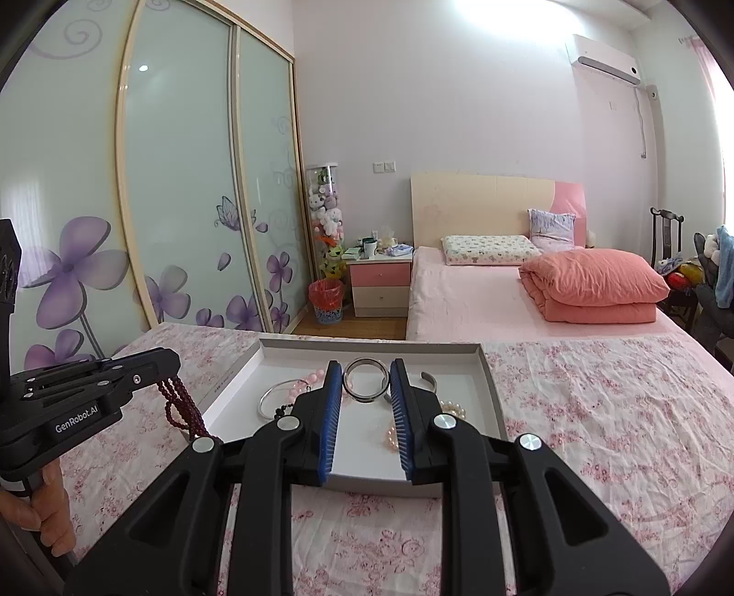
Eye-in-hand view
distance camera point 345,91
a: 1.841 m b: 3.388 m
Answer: a
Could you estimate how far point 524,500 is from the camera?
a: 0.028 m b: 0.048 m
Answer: b
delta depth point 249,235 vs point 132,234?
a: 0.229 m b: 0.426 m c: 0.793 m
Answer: c
